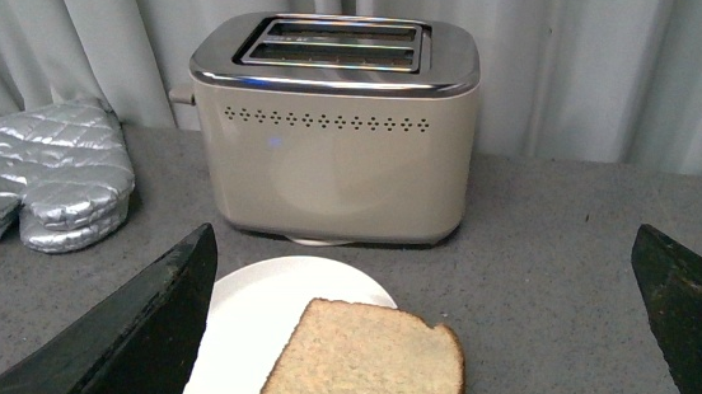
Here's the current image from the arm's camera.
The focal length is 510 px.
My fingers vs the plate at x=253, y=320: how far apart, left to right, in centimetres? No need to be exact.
Best guess: 11 cm left.
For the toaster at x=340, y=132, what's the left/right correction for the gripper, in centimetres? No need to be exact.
Something like 4 cm left.
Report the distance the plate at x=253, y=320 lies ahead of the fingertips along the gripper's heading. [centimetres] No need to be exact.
Still 21 cm.
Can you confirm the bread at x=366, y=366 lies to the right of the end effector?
No
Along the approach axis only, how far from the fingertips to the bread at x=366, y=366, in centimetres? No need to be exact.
15 cm in the pointing direction.
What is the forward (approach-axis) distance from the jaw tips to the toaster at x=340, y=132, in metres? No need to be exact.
It's 0.28 m.
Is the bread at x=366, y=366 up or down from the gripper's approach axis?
It's down.
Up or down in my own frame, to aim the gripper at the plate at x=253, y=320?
You'd move down.
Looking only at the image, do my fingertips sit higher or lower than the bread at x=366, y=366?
In the image, the fingertips appear higher than the bread at x=366, y=366.
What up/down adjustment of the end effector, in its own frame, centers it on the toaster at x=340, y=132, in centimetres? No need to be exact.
Go 15 cm down.
